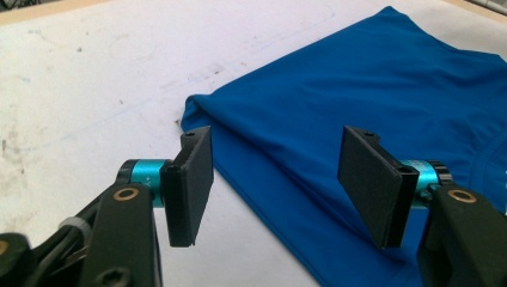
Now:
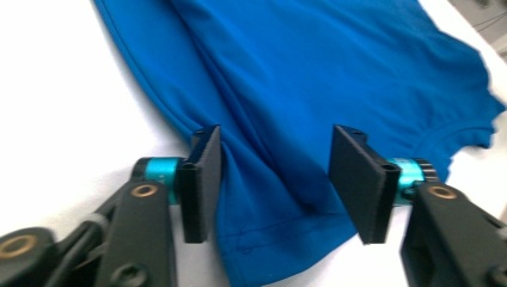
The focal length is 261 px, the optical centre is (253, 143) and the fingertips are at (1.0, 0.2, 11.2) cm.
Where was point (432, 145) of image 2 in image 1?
[483, 167]
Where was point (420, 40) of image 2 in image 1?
[438, 69]
